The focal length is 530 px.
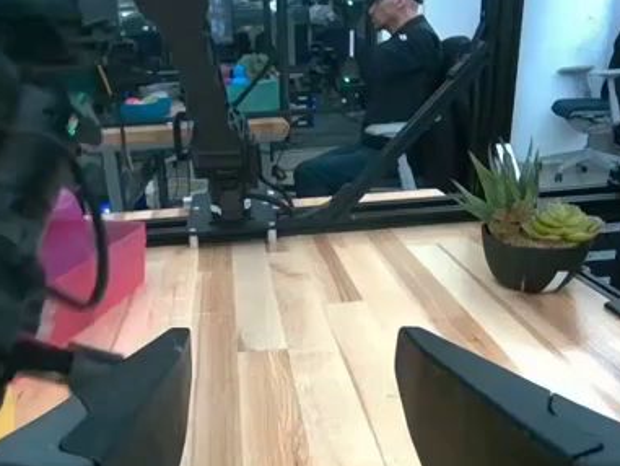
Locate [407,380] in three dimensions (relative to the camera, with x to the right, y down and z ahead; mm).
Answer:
(18, 28, 101)

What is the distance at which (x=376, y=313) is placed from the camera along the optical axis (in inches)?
20.45

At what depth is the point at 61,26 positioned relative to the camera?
238mm

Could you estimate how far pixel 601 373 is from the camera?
420mm

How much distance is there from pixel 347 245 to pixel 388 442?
37.1 cm

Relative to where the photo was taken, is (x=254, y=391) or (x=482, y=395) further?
(x=254, y=391)

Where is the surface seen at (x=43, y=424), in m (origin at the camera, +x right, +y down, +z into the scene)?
(-0.033, 0.024, 0.061)

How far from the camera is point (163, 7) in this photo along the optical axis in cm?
49.4

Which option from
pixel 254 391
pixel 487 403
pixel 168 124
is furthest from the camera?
pixel 168 124

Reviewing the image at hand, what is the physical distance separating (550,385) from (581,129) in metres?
3.771

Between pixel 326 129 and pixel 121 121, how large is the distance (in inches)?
43.19

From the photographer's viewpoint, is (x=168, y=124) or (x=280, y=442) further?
(x=168, y=124)

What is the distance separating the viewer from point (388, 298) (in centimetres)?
54.6

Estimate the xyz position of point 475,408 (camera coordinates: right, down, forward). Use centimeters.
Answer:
(2.4, 2.6, 7.8)

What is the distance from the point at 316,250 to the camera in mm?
682

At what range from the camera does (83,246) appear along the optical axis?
0.481m

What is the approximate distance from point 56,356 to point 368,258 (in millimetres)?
472

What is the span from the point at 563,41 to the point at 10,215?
12.951 feet

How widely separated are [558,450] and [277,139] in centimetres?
199.5

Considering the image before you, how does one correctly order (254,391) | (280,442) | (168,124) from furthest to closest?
(168,124) > (254,391) > (280,442)

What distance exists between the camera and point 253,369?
0.430 metres

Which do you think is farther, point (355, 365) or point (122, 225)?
point (122, 225)

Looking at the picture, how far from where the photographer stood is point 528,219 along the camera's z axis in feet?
1.777
